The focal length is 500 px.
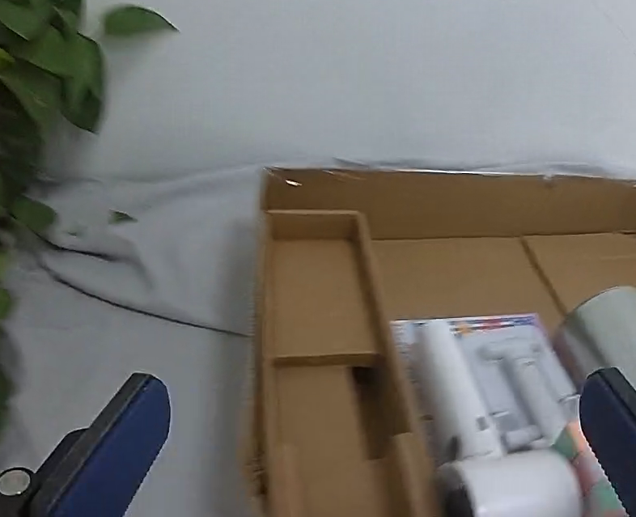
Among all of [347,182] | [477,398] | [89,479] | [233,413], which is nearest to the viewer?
[89,479]

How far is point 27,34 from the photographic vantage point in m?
0.31

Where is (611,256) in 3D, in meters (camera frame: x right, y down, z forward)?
(0.289, 0.002, 0.434)

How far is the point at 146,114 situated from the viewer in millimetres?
473

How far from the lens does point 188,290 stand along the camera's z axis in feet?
1.34

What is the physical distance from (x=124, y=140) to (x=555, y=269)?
446 millimetres

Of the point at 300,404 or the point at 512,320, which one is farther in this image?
the point at 512,320

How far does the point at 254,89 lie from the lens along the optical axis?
47.2 cm

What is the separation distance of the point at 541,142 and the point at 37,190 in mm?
579

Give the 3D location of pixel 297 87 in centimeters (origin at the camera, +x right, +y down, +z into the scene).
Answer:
(-2.3, -16.8, 47.5)

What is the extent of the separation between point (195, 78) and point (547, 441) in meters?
0.43

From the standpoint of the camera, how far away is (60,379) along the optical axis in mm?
322

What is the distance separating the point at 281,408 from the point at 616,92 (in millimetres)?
519

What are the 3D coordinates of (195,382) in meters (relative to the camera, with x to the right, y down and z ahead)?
(-0.087, 0.087, 0.337)

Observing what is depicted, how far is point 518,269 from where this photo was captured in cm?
42.3

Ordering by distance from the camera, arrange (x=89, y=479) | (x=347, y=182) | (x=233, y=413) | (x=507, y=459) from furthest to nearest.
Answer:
(x=347, y=182) > (x=233, y=413) > (x=507, y=459) > (x=89, y=479)

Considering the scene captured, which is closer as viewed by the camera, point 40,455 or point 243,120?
point 40,455

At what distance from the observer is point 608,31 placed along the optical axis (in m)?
0.45

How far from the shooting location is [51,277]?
1.325 feet

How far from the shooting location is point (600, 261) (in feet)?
1.41

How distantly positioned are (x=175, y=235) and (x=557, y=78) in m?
0.44

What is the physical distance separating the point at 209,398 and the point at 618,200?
1.397ft

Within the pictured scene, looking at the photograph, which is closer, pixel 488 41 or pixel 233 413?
pixel 233 413
